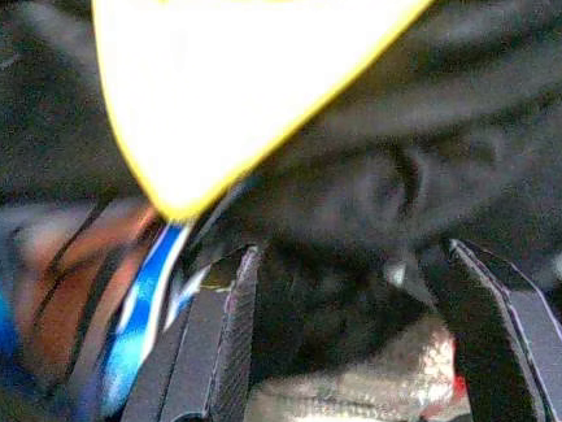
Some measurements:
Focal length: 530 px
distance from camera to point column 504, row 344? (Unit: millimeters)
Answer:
79 mm
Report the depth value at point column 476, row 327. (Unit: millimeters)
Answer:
91 mm
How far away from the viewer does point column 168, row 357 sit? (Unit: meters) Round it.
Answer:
0.08 m
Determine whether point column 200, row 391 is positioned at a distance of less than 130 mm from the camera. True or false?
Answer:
true
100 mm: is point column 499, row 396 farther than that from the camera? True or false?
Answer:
false
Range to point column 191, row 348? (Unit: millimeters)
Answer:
78 mm
